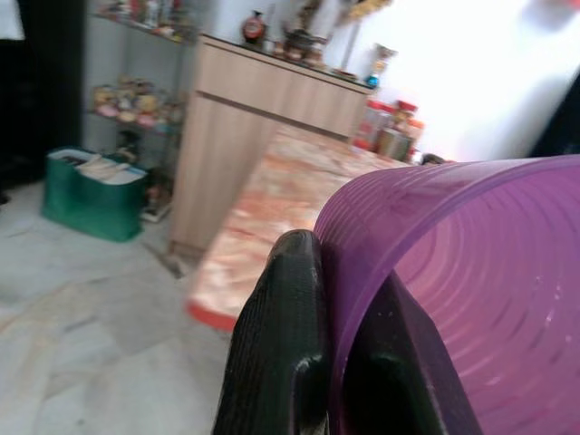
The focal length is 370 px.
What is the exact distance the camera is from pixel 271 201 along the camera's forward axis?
57.6cm

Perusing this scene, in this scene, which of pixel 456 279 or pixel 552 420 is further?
pixel 456 279

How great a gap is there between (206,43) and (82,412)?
1102 millimetres

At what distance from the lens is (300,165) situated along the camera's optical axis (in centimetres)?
79.7

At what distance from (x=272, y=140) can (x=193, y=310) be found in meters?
0.622

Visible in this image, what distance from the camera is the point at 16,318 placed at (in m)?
1.081

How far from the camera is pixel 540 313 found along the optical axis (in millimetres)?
122

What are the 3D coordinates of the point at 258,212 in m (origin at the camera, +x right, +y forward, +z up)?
(-0.049, 0.529, 0.004)

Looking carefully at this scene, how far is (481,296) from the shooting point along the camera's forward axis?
0.134 meters

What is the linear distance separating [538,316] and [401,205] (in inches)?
3.40

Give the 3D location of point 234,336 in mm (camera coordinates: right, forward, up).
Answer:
(-10, 65, -22)

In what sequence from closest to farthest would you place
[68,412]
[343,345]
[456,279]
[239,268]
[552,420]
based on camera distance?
[343,345] < [552,420] < [456,279] < [239,268] < [68,412]

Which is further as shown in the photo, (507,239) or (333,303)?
(507,239)

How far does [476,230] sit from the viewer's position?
130mm

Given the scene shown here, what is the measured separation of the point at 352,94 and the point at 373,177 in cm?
116.1

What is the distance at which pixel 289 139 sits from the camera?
3.092ft

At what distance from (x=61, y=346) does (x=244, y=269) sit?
94.5 centimetres

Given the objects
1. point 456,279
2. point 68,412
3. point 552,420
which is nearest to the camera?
point 552,420

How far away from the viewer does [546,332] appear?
0.120m

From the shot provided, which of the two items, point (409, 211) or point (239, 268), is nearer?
point (409, 211)

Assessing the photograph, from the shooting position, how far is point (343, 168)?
872 millimetres

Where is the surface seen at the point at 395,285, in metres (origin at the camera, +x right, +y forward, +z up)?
(0.019, 0.068, -0.013)

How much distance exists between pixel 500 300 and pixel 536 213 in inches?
1.40
